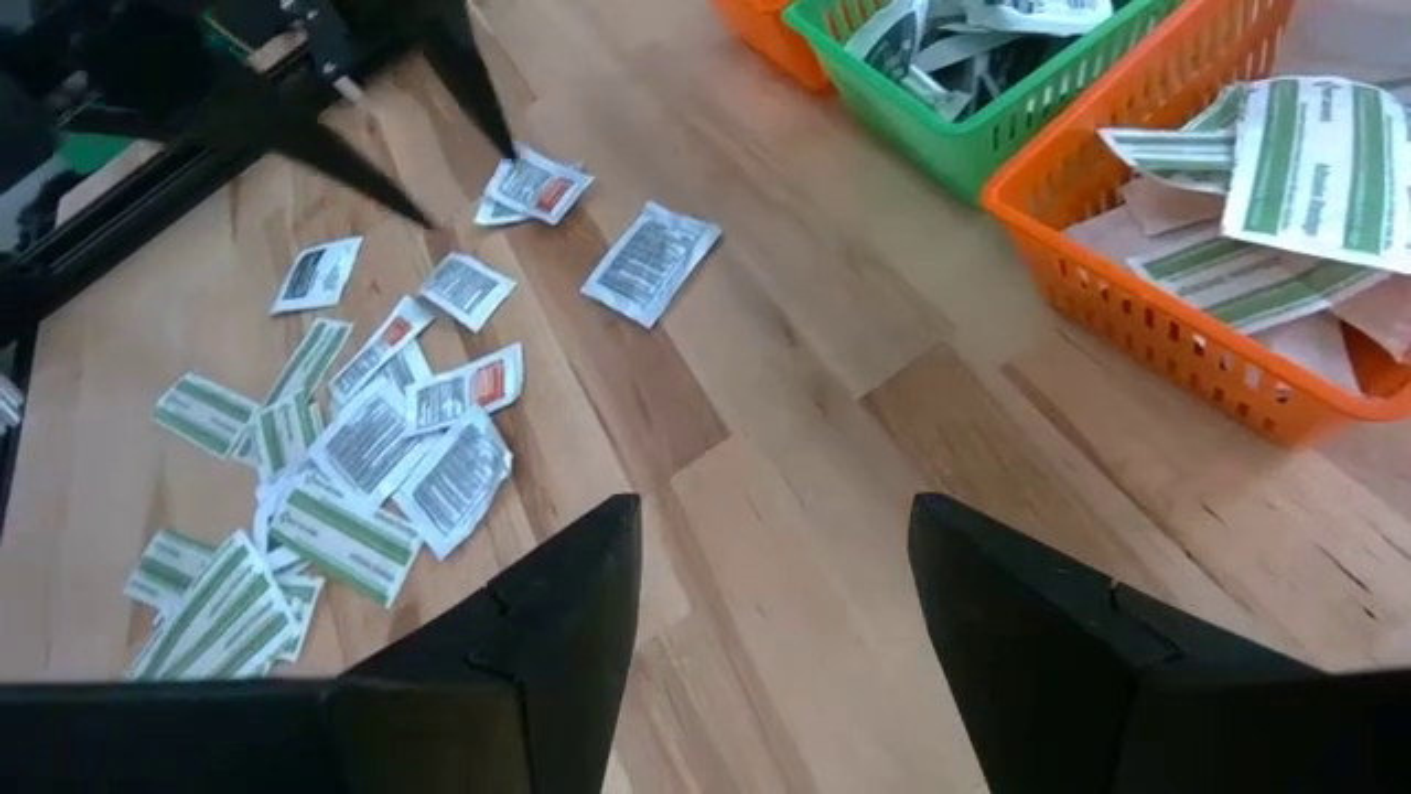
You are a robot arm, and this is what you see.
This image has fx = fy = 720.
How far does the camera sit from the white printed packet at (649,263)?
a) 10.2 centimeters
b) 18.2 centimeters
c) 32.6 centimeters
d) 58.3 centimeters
c) 32.6 centimeters
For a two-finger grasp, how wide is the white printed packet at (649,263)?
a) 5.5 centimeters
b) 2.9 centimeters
a) 5.5 centimeters
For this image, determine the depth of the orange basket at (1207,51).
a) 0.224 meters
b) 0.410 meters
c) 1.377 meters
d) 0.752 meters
a) 0.224 meters
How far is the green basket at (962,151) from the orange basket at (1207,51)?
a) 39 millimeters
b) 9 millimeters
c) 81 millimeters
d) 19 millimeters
c) 81 millimeters
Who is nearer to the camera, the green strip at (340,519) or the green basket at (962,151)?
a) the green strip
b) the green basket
b) the green basket
